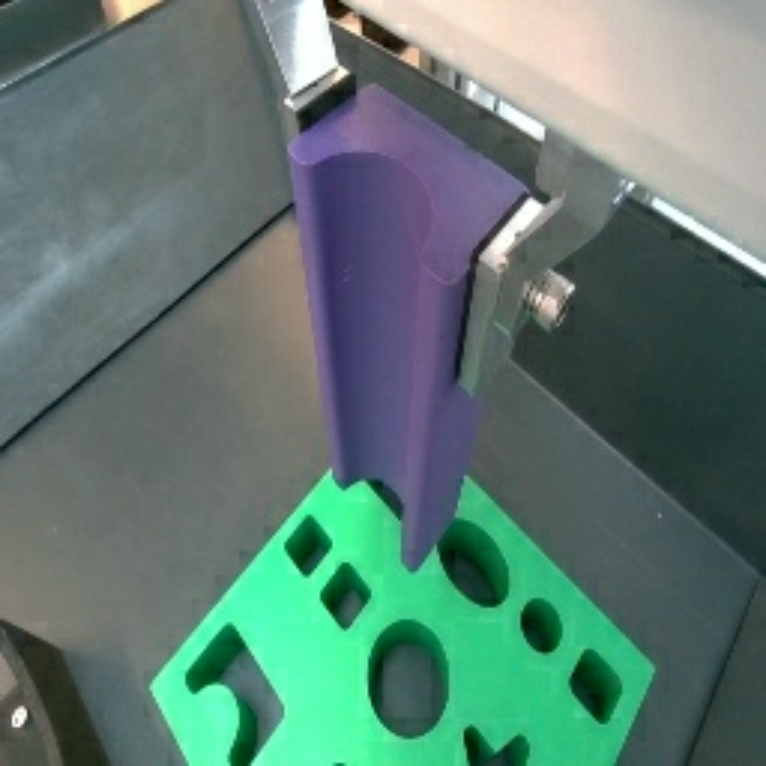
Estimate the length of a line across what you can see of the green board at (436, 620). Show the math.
True span ≈ 26.5 cm
Edge pixels: (204, 620), (608, 620)
Span in the image = 608 - 204 = 404 px
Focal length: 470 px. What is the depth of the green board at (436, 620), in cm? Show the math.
Distance from the camera = focal length × true span / span in the image = 470 × 26.5 / 404 = 30.8 cm
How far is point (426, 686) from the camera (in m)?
0.327
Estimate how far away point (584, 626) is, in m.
0.299
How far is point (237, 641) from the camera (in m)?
0.332
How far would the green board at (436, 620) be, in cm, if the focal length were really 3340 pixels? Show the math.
Distance from the camera = focal length × true span / span in the image = 3340 × 26.5 / 404 = 219.1 cm
